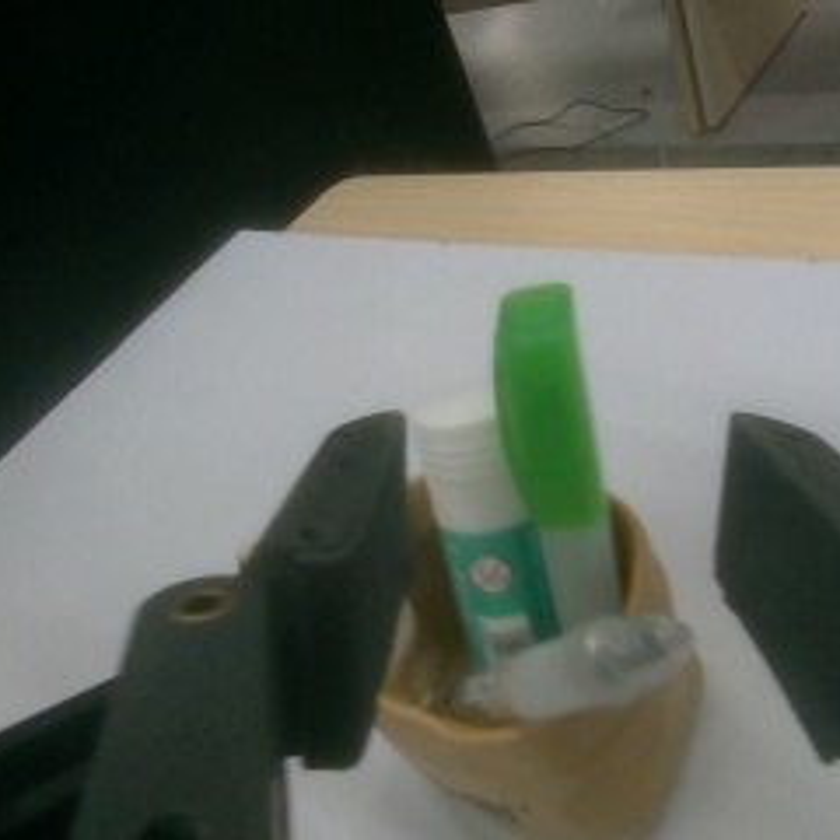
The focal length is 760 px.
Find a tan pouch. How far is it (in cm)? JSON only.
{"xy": [572, 778], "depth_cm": 15.4}
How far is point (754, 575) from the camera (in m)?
0.09
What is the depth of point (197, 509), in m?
0.34
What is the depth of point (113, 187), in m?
0.94
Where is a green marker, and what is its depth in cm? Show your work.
Position in the image: (544, 421)
Edges: (509, 465), (596, 450)
Apparent span = sqrt((596 - 509)^2 + (465 - 450)^2) = 88 px
True span: about 1.6 cm
Distance from the camera = focal length * true span / apparent span = 760 * 1.6 / 88 = 13.8 cm
